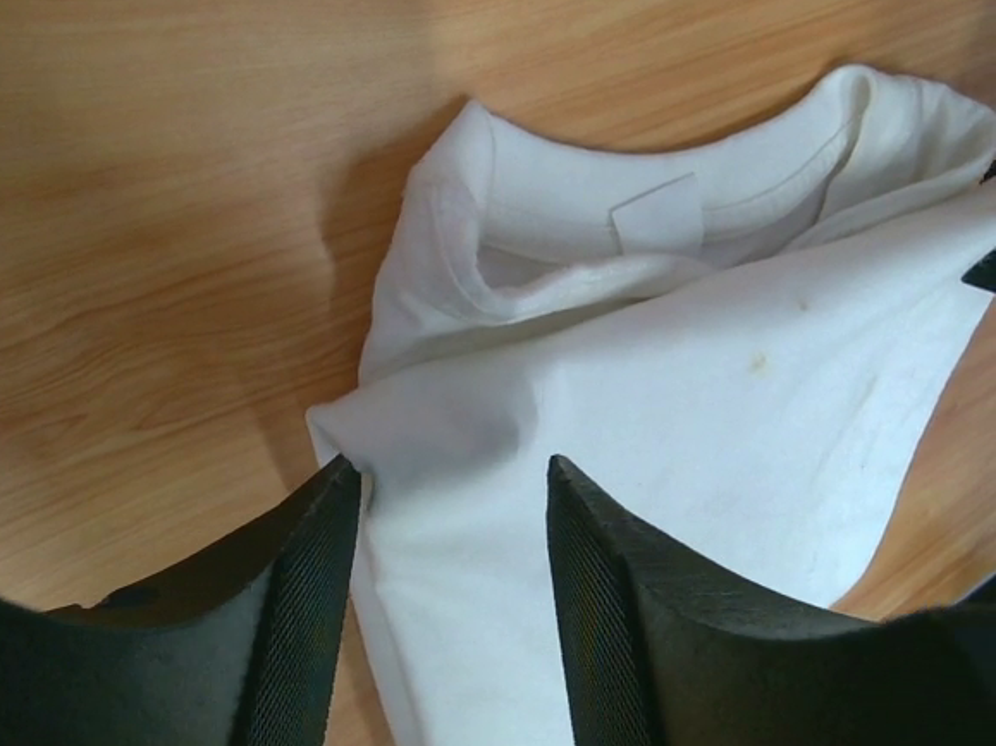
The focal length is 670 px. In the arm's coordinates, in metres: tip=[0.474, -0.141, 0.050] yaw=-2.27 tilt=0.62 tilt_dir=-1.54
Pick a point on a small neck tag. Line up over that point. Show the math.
Small neck tag: pixel (657, 214)
Going straight down, the gripper lands at: (440, 464)
Gap right in the picture ≈ 0.078 m
Gap up in the picture ≈ 0.045 m
Picture right, in the arm's axes = (cos(yaw), sin(yaw)) = (cos(-2.27), sin(-2.27)) = (-0.644, -0.765)
Picture up, in the arm's axes = (-sin(yaw), cos(yaw)) = (0.765, -0.644)
Move = gap right · picture right + gap up · picture up = 0.078 · (-0.644, -0.765) + 0.045 · (0.765, -0.644) = (-0.016, -0.089) m
New position = tip + move = (0.474, -0.141) + (-0.016, -0.089) = (0.458, -0.230) m
Distance to move = √((-0.016)² + (-0.089)²) = 0.090 m
Lined up before moving (within 0.02 m)? 0.090 ≥ 0.02, so no
